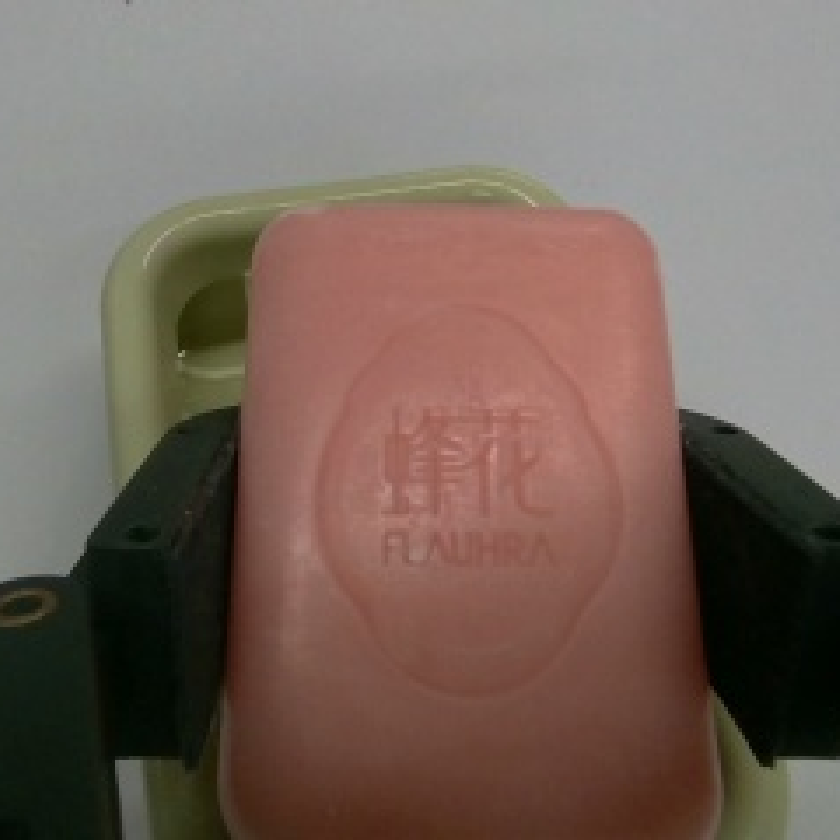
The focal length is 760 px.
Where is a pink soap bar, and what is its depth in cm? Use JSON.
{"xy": [467, 691], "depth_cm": 6.9}
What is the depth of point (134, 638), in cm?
6.8
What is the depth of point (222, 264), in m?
0.133
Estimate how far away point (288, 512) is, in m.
0.072
